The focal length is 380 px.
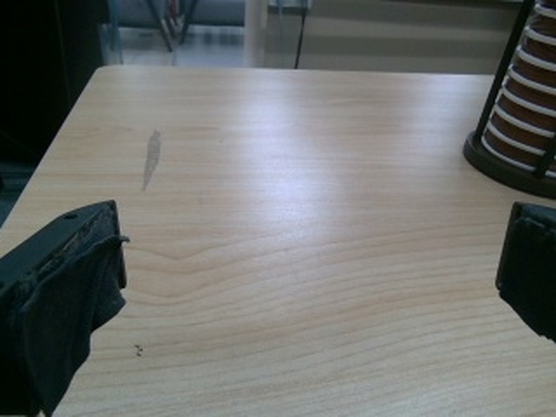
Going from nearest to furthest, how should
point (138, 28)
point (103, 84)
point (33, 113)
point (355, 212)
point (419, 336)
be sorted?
1. point (419, 336)
2. point (355, 212)
3. point (103, 84)
4. point (33, 113)
5. point (138, 28)

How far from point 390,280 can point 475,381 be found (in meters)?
0.058

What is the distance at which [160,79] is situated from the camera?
1.403 feet

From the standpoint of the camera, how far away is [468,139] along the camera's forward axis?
1.071 feet

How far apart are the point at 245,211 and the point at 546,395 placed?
0.547ft

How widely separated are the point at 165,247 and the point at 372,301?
4.28 inches

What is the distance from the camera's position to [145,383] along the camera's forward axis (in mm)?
138

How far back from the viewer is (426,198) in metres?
0.263

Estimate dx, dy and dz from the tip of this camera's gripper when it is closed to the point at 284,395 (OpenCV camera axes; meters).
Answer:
(-0.005, 0.062, 0.026)

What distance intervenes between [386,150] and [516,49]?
4.56 inches

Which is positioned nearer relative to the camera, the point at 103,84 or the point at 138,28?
the point at 103,84

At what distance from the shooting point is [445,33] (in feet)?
5.499

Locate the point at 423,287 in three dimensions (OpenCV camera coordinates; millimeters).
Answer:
(73, 40, 192)

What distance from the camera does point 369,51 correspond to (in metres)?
1.653

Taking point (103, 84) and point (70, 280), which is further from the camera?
point (103, 84)

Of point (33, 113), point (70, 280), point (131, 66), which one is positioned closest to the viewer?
point (70, 280)

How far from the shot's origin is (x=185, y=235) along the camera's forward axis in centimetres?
20.8

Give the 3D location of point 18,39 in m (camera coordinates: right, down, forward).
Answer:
(-0.779, -0.508, 1.107)

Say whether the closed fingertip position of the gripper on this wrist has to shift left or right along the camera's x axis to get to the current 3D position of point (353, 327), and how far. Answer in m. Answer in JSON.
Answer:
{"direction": "right", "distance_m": 0.026}

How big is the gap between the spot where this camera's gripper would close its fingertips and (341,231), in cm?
11.4

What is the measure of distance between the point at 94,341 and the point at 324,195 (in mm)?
160

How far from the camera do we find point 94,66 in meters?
1.312

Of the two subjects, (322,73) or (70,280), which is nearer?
(70,280)

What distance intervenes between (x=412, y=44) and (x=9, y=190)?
172.5 centimetres

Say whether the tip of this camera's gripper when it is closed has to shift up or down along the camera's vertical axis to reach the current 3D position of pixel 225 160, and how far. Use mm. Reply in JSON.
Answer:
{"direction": "up", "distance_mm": 43}

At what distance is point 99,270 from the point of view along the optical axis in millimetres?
76

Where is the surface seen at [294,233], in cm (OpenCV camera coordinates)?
(0.9, 1.5, 21.8)
